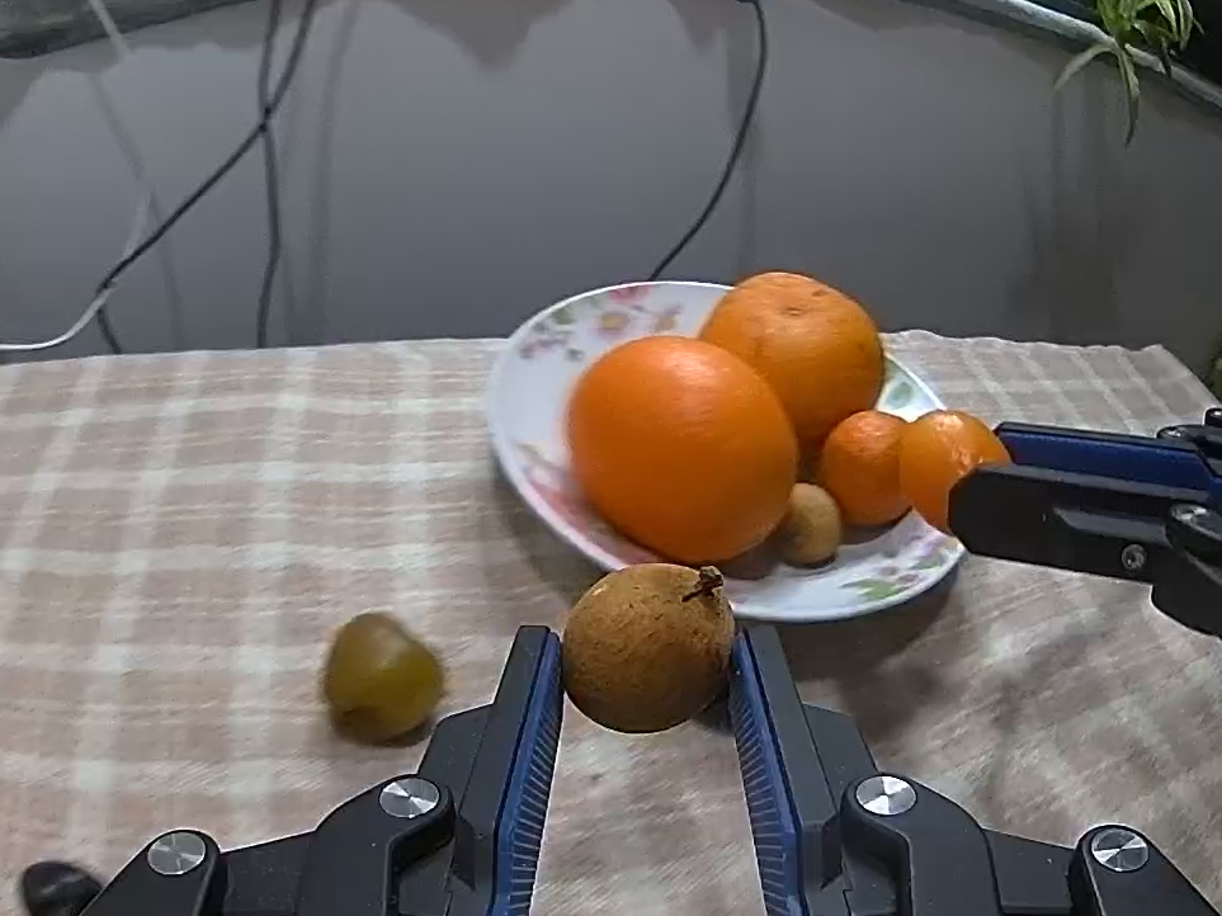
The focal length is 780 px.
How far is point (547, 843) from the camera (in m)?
0.179
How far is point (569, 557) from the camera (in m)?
0.252
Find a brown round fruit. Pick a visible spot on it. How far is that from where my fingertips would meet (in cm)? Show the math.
Where the fingertips would meet: pixel (646, 651), depth: about 13.1 cm
Brown round fruit: pixel (651, 633), depth: about 11.2 cm
Forward = object depth - fingertip depth = 11.2 - 13.1 = -1.9 cm
Right of the fingertips: about 0.1 cm
Down from the fingertips: about -0.8 cm
Distance = sqrt(forward^2 + right^2 + down^2) = sqrt((-1.9)^2 + 0.1^2 + (-0.8)^2) = 2.1 cm
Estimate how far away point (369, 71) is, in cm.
38.1
